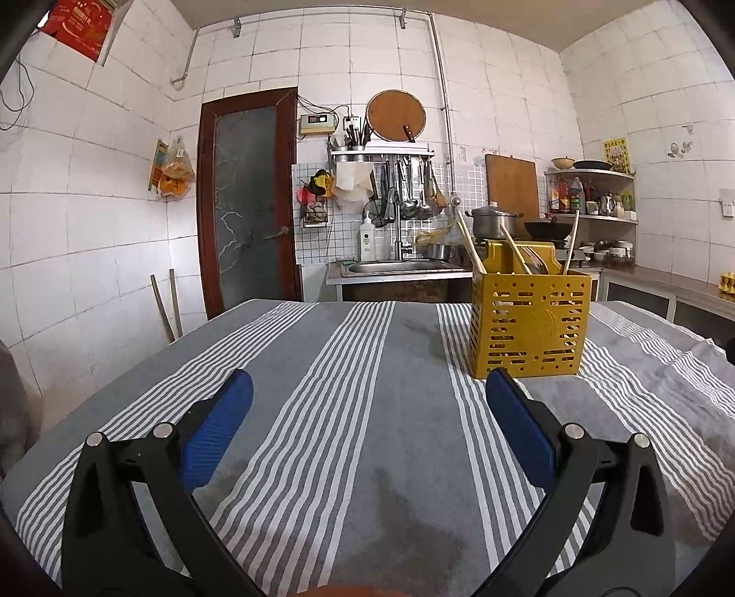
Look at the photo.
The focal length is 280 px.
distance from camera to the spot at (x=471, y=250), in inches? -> It's roughly 13.8 in from the lens.
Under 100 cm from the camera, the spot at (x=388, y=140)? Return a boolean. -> false
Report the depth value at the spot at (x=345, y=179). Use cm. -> Approximately 137.0 cm.
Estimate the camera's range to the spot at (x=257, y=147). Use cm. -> About 145.1 cm.
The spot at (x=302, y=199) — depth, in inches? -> Maybe 58.4 in.
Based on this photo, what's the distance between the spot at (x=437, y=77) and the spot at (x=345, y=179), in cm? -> That's roughly 103.0 cm.
